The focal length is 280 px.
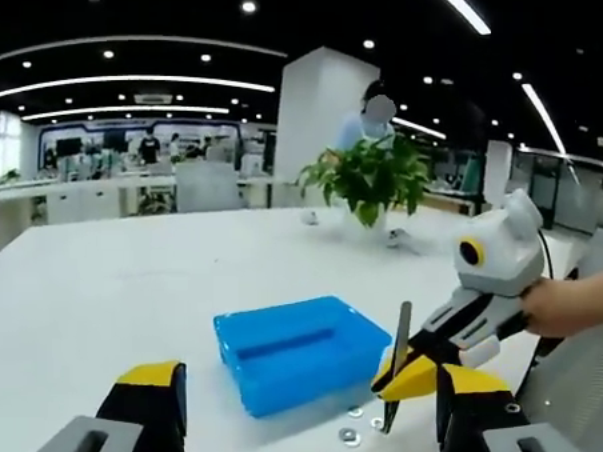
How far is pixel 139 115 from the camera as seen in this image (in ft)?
14.020

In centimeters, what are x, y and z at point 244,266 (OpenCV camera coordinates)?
(-12.2, 8.6, 59.3)

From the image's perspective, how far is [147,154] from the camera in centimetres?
436.8

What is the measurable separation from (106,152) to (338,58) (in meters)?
4.112

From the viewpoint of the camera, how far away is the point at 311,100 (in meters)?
3.071

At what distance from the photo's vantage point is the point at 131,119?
167.31 inches

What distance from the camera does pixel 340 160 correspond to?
2.625 feet

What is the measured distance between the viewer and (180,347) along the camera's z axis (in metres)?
0.307

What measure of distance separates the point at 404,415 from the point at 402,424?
1.4 cm

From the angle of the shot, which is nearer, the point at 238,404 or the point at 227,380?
the point at 238,404

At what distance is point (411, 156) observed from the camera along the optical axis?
75.3 centimetres

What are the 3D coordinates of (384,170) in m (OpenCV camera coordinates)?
(0.221, -0.150, 0.719)

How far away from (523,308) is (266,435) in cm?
24.2

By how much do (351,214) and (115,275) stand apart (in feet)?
2.128

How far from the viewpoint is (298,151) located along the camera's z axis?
3.306 m

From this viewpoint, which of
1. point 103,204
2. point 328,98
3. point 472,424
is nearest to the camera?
point 472,424

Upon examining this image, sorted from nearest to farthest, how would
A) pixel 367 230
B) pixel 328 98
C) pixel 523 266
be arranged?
pixel 523 266
pixel 367 230
pixel 328 98

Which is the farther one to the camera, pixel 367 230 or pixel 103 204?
pixel 103 204

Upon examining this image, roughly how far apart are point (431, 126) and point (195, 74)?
4.180 m

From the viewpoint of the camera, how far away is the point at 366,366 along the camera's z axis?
26.7 centimetres

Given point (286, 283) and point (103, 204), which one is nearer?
point (286, 283)

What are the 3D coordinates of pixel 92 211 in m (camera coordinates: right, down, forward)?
(-1.838, -0.137, 1.978)
